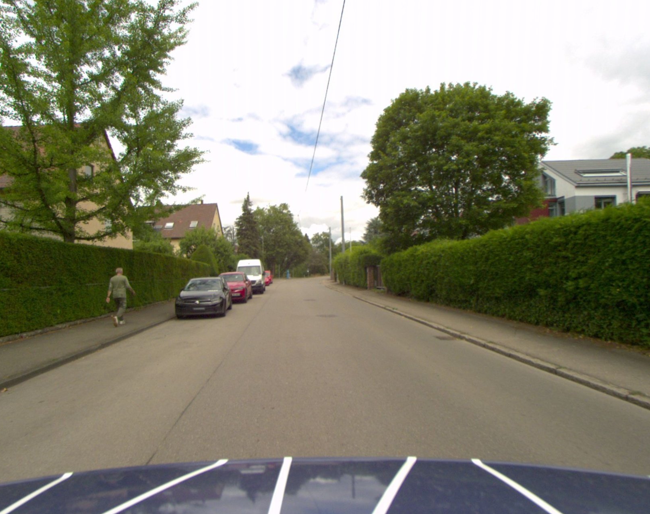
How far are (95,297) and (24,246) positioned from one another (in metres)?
3.47

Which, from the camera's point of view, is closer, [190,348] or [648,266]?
[648,266]

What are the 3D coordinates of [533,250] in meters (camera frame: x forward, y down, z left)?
(8.67, -0.12, -4.54)

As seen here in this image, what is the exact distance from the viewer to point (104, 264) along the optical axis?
1144cm

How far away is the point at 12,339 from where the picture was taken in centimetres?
743

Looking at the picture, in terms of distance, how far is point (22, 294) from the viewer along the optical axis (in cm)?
783

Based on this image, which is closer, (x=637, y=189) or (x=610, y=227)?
(x=610, y=227)

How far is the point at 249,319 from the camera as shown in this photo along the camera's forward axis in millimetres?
12492

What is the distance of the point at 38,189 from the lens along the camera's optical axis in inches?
362

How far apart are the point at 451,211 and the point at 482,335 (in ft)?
35.8

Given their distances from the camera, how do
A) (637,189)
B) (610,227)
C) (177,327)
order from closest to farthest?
(610,227) < (177,327) < (637,189)

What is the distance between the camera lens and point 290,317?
13.2 metres

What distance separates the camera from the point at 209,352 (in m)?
7.48

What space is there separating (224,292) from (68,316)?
521cm

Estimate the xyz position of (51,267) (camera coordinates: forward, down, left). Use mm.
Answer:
(8780, 273, 7095)

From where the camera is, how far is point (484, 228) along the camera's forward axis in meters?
21.3

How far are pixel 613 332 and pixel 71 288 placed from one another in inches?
496

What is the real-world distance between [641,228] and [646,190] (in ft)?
131

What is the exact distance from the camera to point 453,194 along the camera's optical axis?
2171 cm

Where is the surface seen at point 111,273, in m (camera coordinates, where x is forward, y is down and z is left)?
(11.87, 0.56, 7.39)

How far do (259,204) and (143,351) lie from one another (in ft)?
241

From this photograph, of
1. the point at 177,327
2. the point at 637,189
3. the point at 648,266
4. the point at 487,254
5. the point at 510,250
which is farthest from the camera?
the point at 637,189

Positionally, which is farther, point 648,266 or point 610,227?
point 610,227
